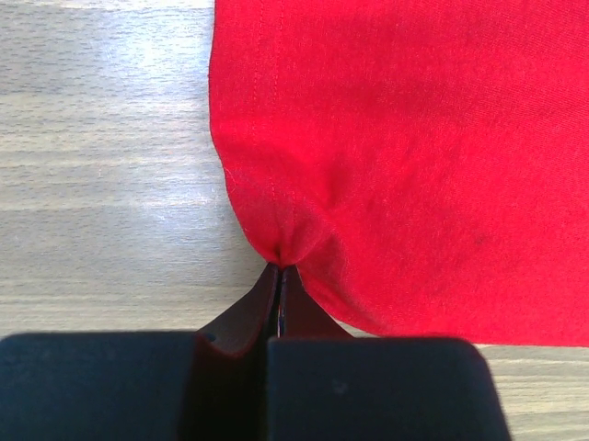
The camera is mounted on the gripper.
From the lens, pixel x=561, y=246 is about 6.0 in away.
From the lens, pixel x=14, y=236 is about 5.6 in away.
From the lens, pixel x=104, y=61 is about 4.7 in away.
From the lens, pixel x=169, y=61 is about 4.8 in away.
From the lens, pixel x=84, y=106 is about 4.9 in away.
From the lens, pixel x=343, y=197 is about 5.5 in away.
